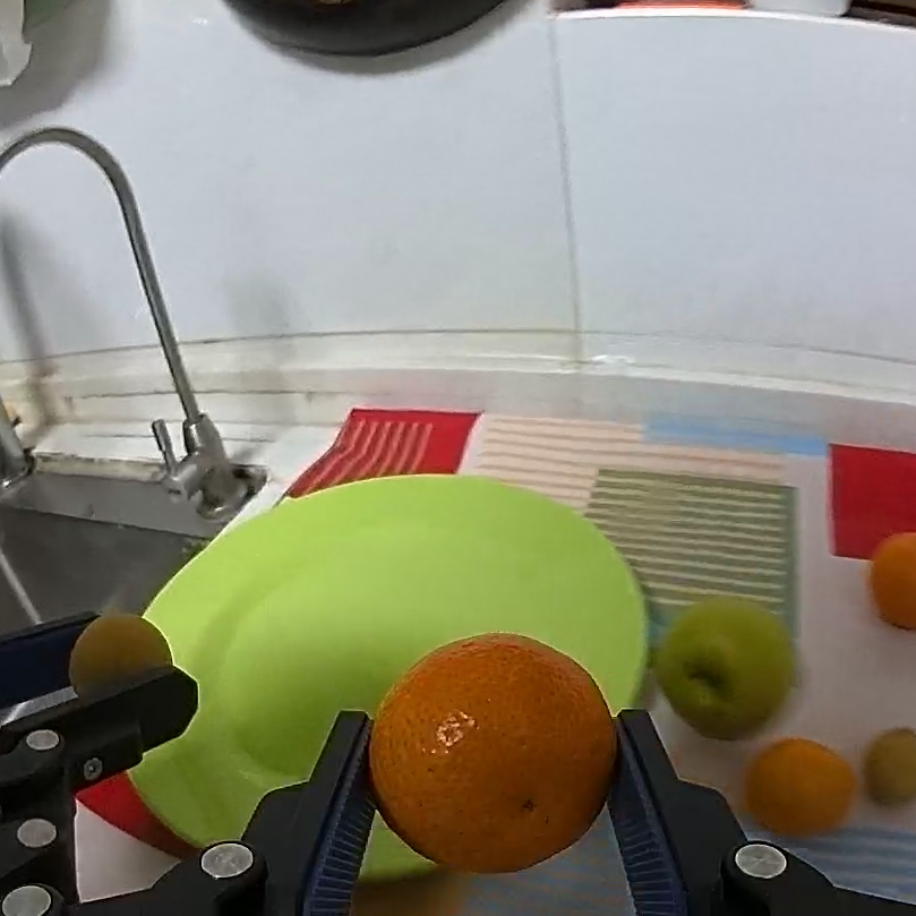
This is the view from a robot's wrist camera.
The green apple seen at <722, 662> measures 0.046 m across.
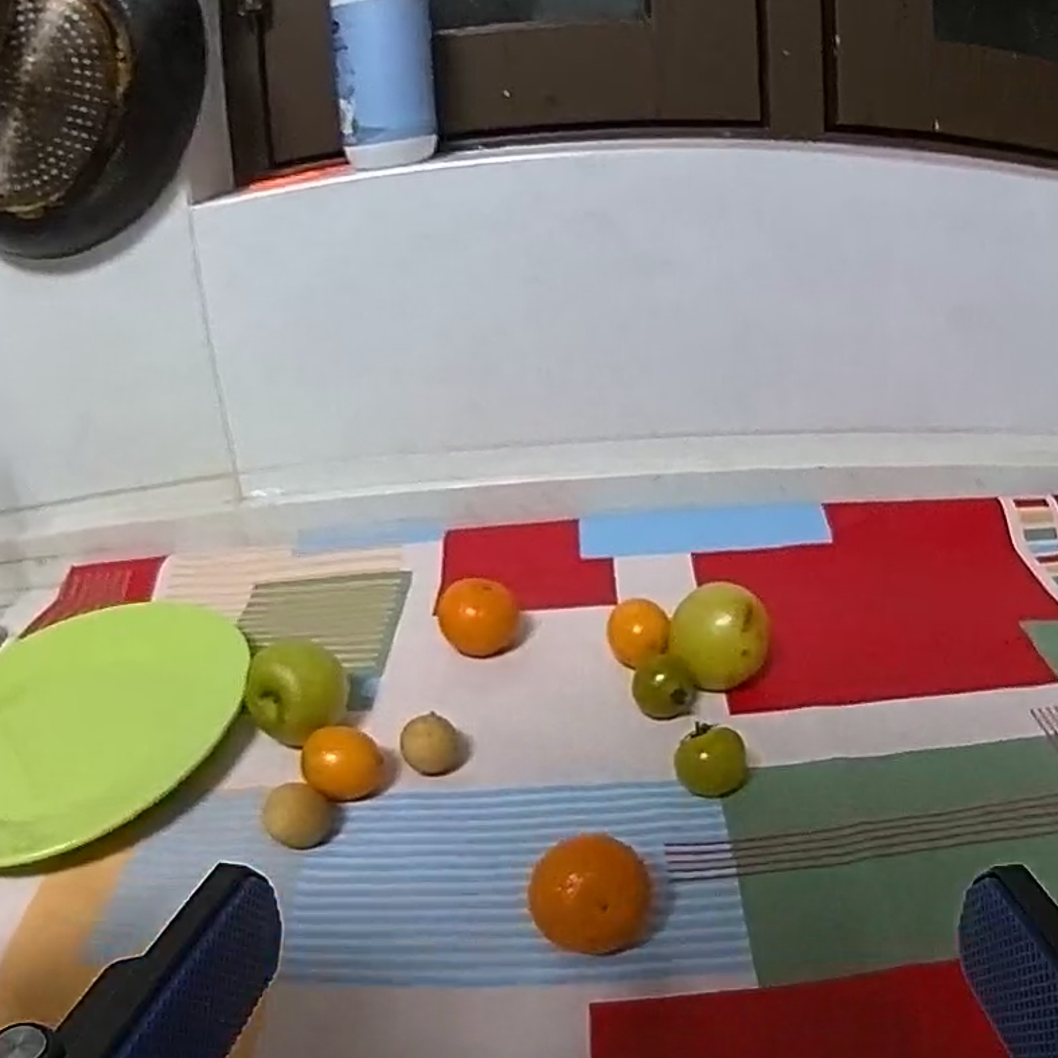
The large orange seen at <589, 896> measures 0.039 m across.
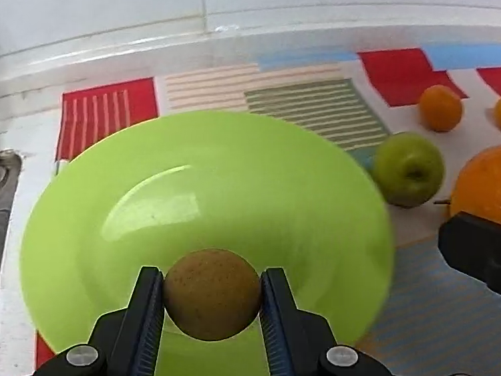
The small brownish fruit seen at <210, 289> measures 0.026 m across.
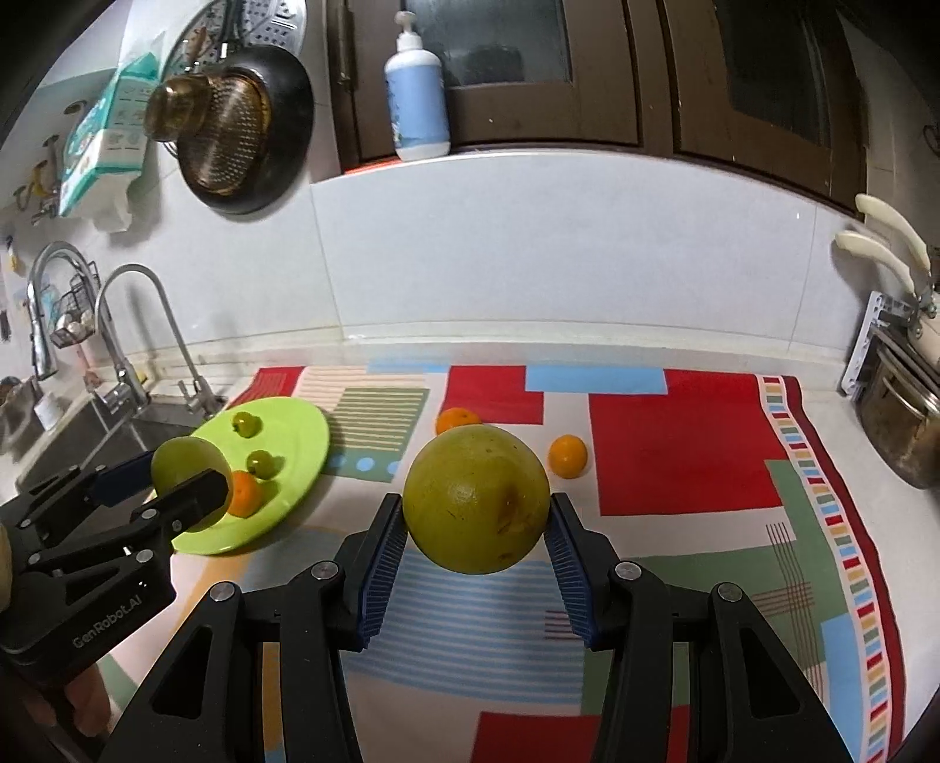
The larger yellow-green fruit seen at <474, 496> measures 0.042 m across.
